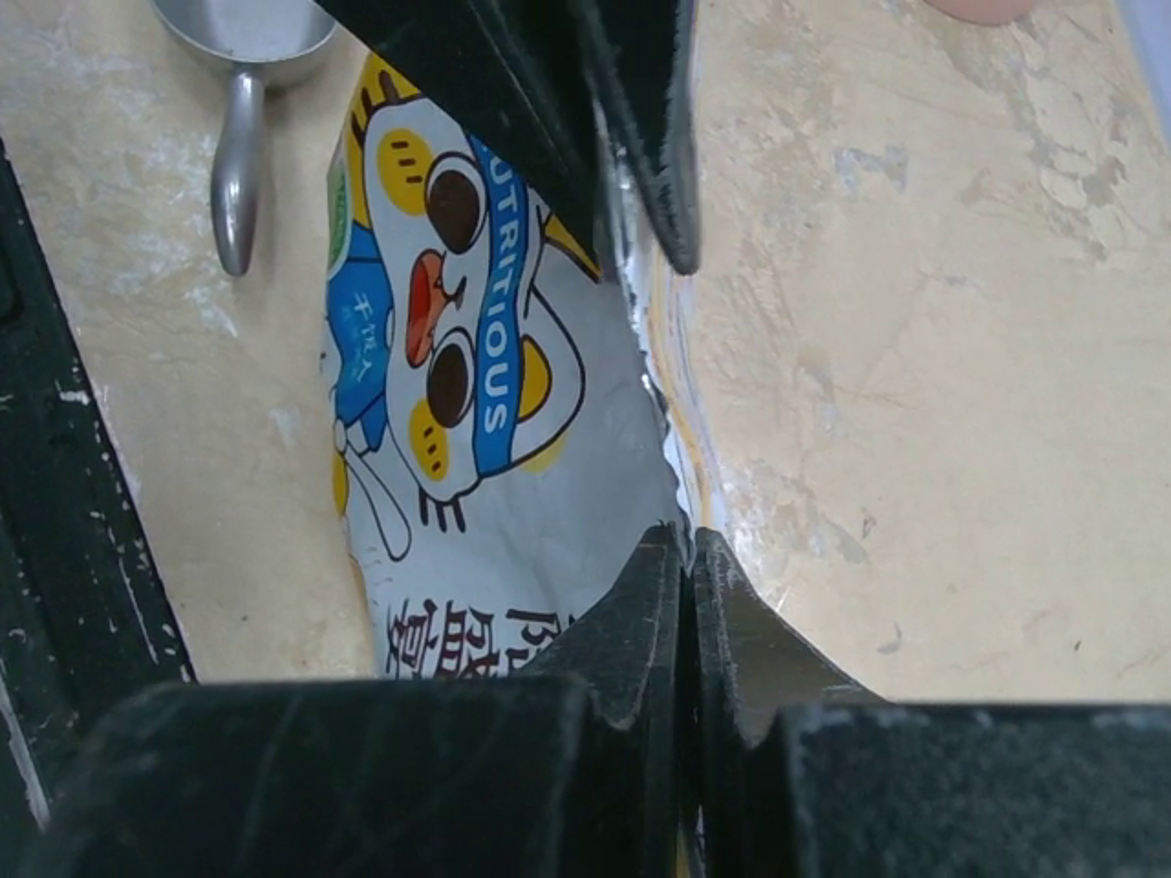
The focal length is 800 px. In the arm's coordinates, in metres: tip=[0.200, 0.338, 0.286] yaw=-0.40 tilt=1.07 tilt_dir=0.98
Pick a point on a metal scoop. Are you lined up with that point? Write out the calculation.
Metal scoop: at (257, 37)
Spot straight below the gripper: (511, 616)
Error right in the picture ≈ -0.141 m
Error up in the picture ≈ 0.279 m
Picture right, in the arm's axes = (cos(yaw), sin(yaw)) = (cos(-0.40), sin(-0.40)) = (0.921, -0.389)
Picture up, in the arm's axes = (-sin(yaw), cos(yaw)) = (0.389, 0.921)
Move = error right * picture right + error up * picture up = -0.141 * (0.921, -0.389) + 0.279 * (0.389, 0.921) = (-0.021, 0.312) m
Target = tip + move = (0.200, 0.338) + (-0.021, 0.312) = (0.179, 0.650) m
Distance to move = sqrt((-0.021)^2 + 0.312^2) = 0.313 m
Lined up (within 0.02 m)? 0.313 >= 0.02, so no
